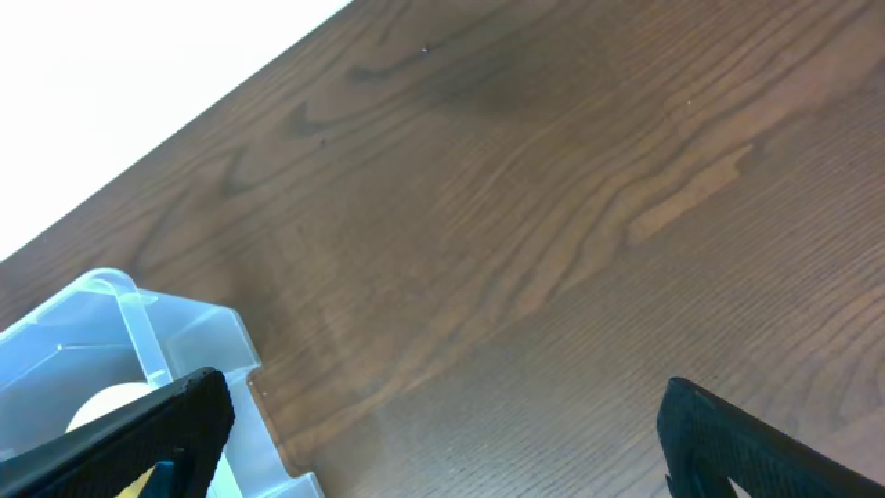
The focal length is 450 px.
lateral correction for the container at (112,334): Left.
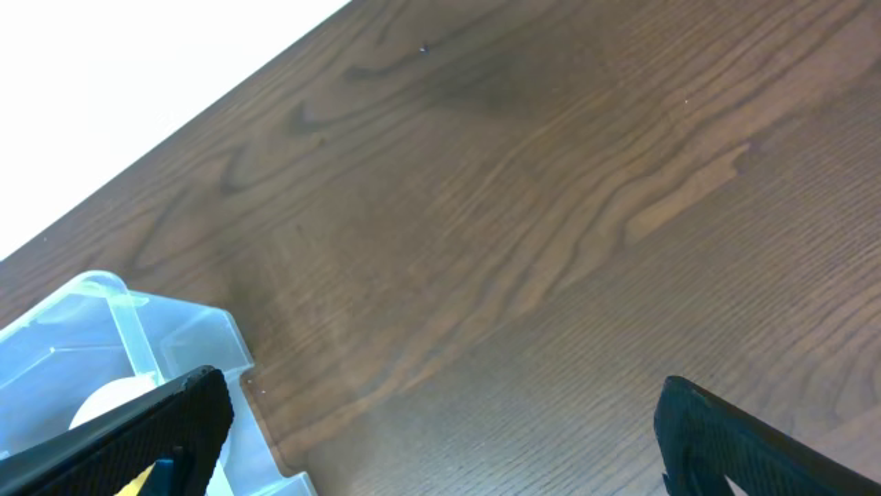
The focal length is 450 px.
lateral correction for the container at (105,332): Left.
